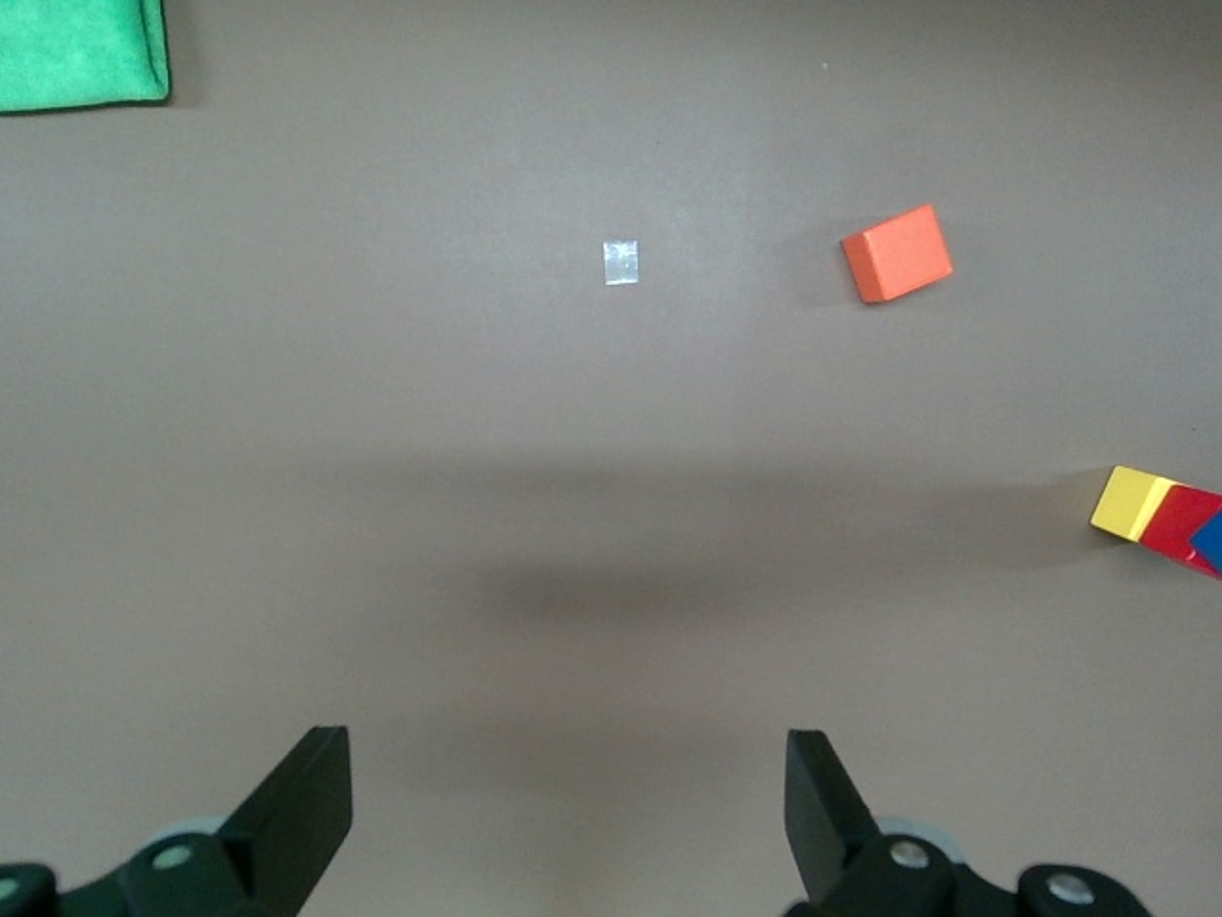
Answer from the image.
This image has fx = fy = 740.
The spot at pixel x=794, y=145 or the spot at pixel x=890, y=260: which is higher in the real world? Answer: spot at pixel x=890, y=260
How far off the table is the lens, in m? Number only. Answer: 0.557
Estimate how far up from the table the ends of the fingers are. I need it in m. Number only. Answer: 0.406
